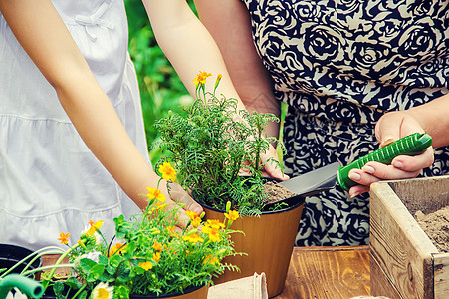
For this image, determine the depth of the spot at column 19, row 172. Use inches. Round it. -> Maybe 52in.
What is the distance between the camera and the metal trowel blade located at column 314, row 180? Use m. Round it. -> Somewhere near 1.18m.
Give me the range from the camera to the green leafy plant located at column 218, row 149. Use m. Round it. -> 1.10m, roughly.
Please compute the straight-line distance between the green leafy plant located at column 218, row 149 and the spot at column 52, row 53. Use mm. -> Somewhere around 284mm.
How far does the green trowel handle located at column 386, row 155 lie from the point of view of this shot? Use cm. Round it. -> About 113cm from the camera.
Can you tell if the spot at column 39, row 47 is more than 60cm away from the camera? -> yes
